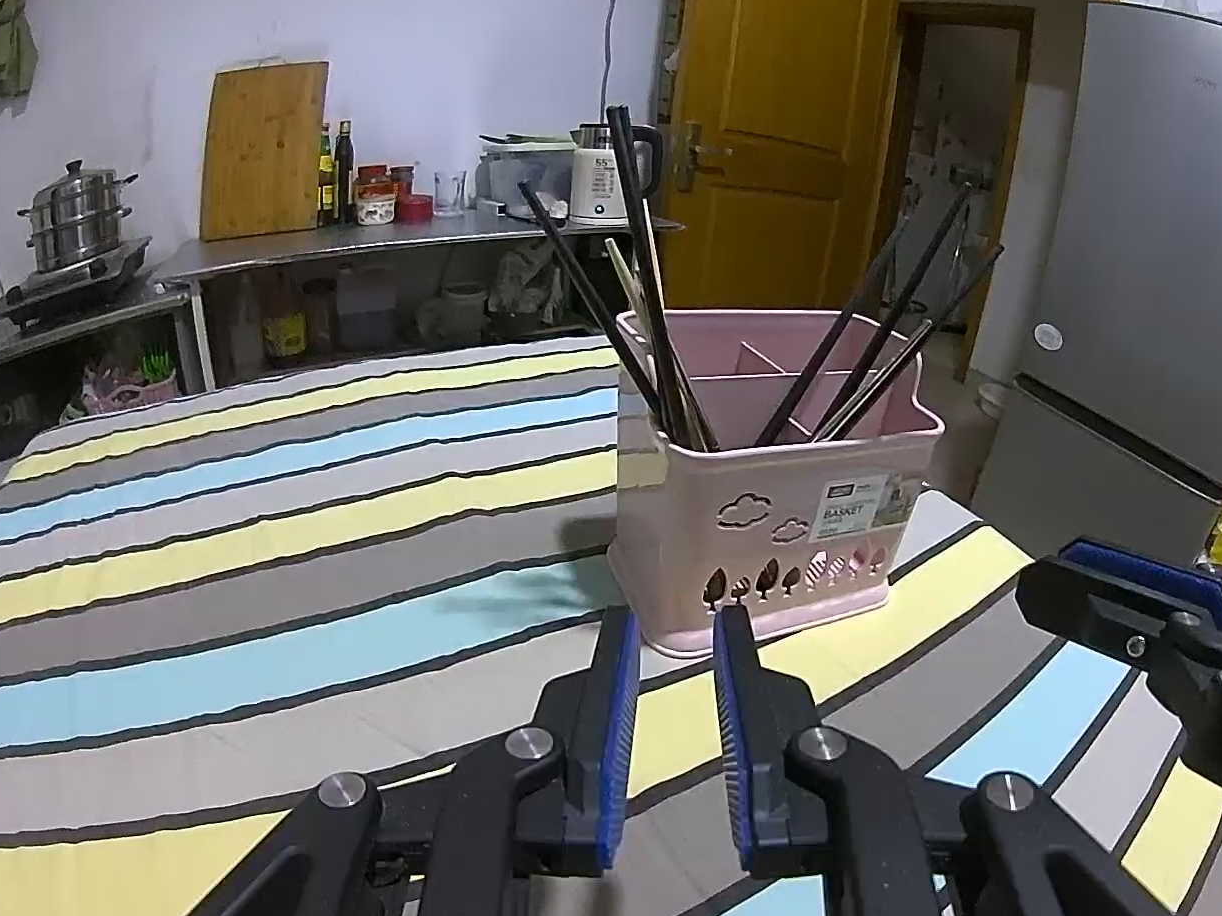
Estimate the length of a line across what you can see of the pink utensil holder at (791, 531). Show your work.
Real size ≈ 17.6 cm
Edge pixels: (765, 638), (788, 312)
Apparent size = √((788 - 765)² + (638 - 312)²) = 327 px
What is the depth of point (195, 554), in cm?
28.7
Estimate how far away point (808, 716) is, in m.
0.086
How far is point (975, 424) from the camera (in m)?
2.464
